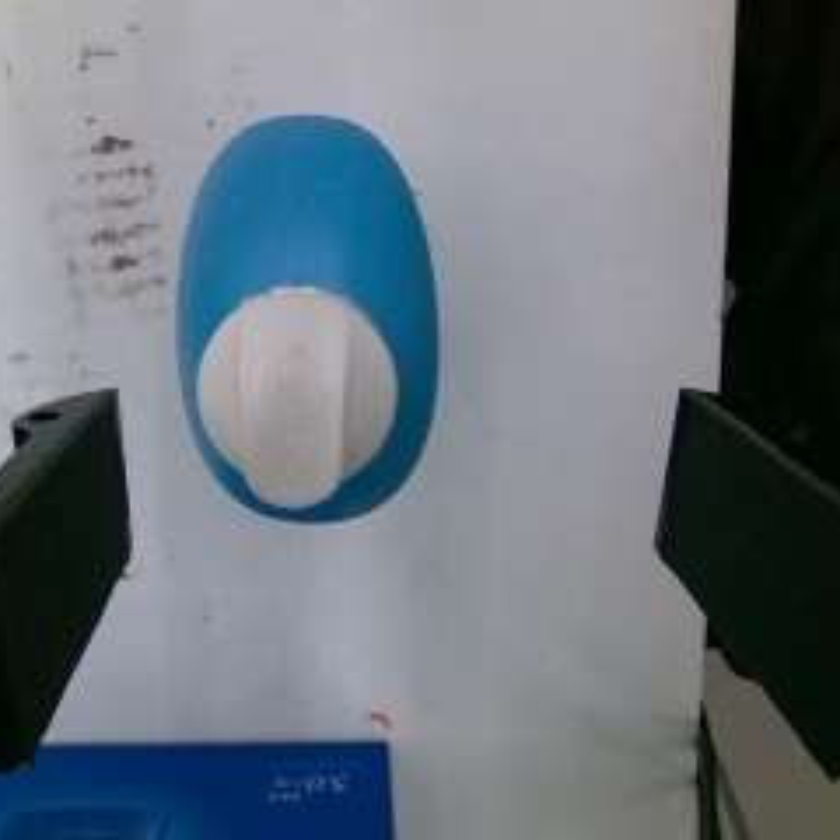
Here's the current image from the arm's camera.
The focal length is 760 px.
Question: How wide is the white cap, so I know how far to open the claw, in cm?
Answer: 3.1 cm

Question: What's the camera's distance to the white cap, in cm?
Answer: 11.5 cm

